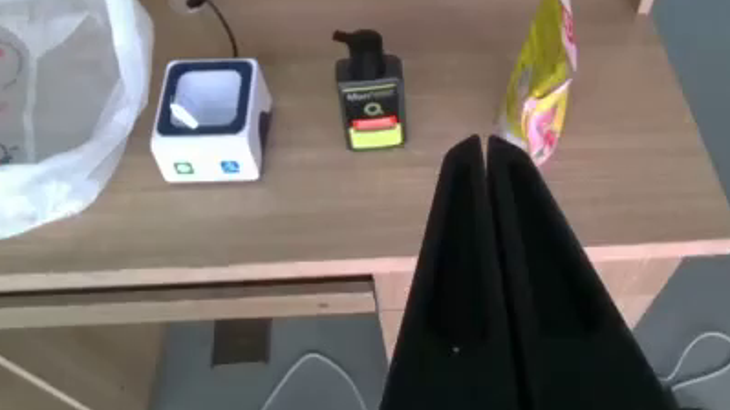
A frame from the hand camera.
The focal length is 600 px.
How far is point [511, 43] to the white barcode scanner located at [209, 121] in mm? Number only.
363
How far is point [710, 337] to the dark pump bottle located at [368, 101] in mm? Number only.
1132
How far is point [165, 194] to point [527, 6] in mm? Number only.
483
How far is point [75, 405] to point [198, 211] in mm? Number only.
644
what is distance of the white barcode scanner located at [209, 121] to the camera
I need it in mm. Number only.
600
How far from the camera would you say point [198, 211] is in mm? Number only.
604
